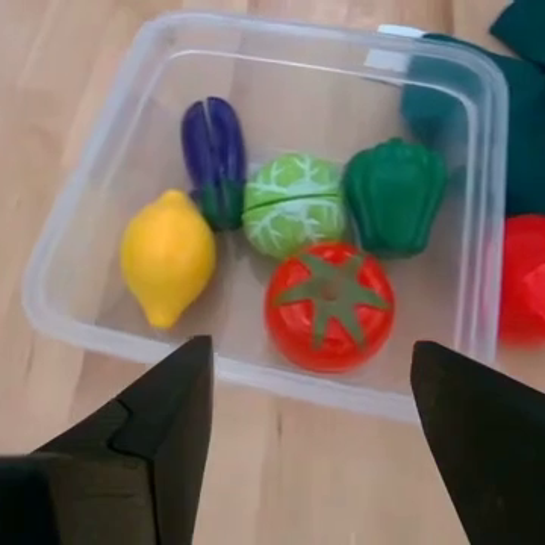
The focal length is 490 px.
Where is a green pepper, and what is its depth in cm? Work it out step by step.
Location: (397, 193)
Edge pixels: (343, 186), (437, 208)
Apparent size = √((437 - 343)² + (208 - 186)²) = 97 px
True size ≈ 4.5 cm
Depth = focal length × true size / apparent size = 490 × 4.5 / 97 = 22.7 cm
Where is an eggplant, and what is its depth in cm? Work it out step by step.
Location: (211, 140)
Edge pixels: (186, 168), (245, 160)
Apparent size = √((245 - 186)² + (168 - 160)²) = 60 px
True size ≈ 2.9 cm
Depth = focal length × true size / apparent size = 490 × 2.9 / 60 = 23.7 cm
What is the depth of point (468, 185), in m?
0.201
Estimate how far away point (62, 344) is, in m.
0.241
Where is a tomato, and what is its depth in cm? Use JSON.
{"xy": [329, 308], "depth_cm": 19.2}
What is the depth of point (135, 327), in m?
0.243
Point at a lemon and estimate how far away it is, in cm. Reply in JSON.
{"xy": [167, 259], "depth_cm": 21.4}
